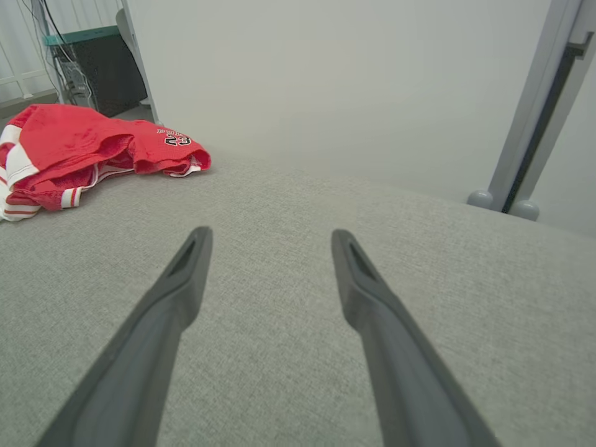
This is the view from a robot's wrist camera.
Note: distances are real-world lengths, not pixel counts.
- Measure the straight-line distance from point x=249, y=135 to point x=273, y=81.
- approx 171 millimeters
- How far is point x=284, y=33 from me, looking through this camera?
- Estimated at 612 millimeters.
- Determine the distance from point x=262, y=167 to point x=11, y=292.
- Roughly 300 millimeters.
